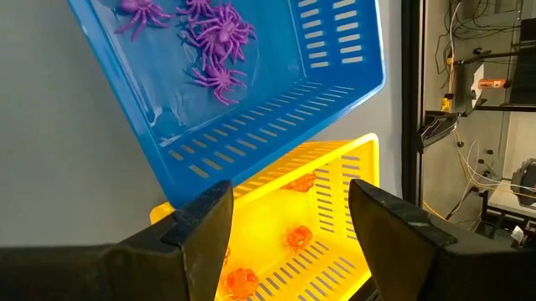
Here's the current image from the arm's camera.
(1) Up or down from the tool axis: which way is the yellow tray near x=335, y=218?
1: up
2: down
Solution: 2
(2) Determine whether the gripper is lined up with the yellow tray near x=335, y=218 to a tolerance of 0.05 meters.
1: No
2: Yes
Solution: 1
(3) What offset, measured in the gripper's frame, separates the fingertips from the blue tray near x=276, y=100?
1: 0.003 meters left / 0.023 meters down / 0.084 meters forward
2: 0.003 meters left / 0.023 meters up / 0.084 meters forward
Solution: 2
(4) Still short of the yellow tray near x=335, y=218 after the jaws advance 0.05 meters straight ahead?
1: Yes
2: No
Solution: 1
